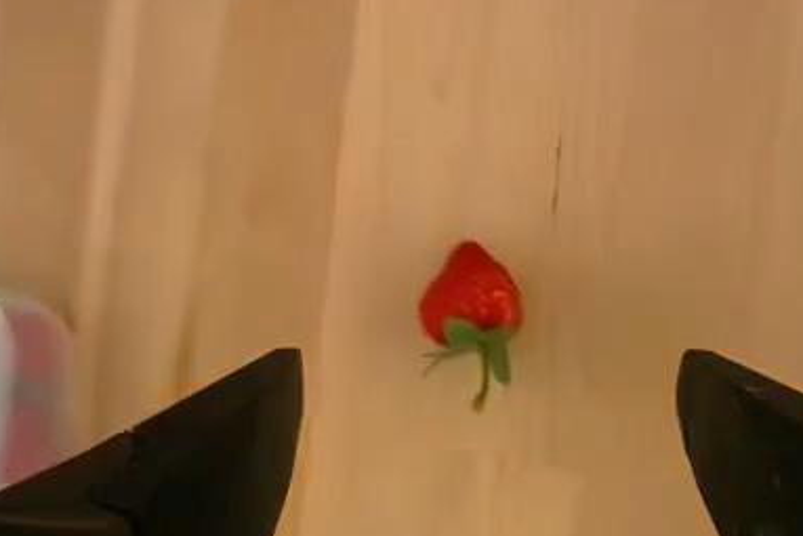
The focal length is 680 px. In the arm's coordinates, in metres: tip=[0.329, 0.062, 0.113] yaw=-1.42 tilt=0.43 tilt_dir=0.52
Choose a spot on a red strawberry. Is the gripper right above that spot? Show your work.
Red strawberry: at (469, 299)
Going straight down, the gripper lands at: (523, 337)
Offset right in the picture ≈ -0.016 m
Offset up in the picture ≈ 0.013 m
Picture right, in the arm's axes = (cos(yaw), sin(yaw)) = (cos(-1.42), sin(-1.42)) = (0.150, -0.989)
Picture up, in the arm's axes = (-sin(yaw), cos(yaw)) = (0.989, 0.150)
Move = offset right · picture right + offset up · picture up = -0.016 · (0.150, -0.989) + 0.013 · (0.989, 0.150) = (0.010, 0.018) m
Target = tip + move = (0.329, 0.062) + (0.010, 0.018) = (0.339, 0.080) m
Length of the move = √(0.010² + 0.018²) = 0.021 m
Lined up (within 0.02 m)? 0.021 ≥ 0.02, so no
